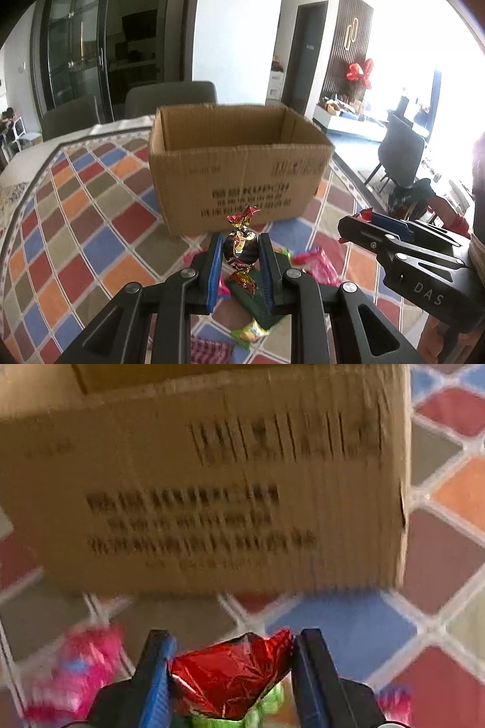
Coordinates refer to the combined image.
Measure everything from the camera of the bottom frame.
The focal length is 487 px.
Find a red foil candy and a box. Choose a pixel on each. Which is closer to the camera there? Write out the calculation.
Red foil candy: pixel (230, 670), depth ~ 10.8 cm
Box: pixel (212, 442), depth ~ 21.0 cm
Comparison: 10.8 < 21.0
Closer: red foil candy
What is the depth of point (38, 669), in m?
0.29
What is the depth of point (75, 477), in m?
0.24
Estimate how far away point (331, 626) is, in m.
0.27
